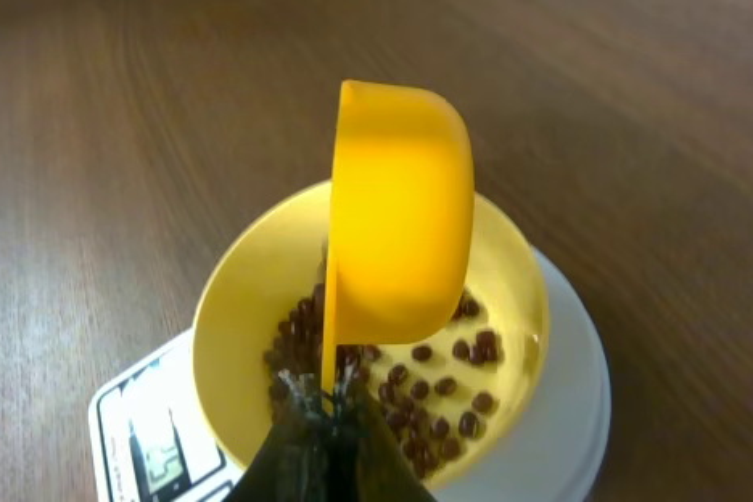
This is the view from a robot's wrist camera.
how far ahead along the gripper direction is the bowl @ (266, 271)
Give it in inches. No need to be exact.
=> 4
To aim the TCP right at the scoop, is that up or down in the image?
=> up
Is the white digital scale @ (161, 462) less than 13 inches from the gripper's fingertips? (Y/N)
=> Y
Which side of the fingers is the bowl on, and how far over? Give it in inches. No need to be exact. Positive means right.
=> -1
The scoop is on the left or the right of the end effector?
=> right
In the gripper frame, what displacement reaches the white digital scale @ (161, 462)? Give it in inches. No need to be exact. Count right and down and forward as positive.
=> -3, 5, 3
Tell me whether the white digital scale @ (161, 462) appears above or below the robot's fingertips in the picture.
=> below
